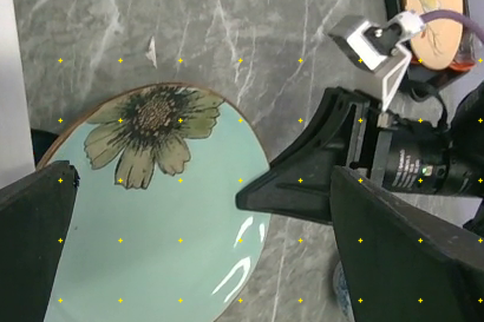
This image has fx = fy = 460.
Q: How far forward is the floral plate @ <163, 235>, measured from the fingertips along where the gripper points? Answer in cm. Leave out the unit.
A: 6.7
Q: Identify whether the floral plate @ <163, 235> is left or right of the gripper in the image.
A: left
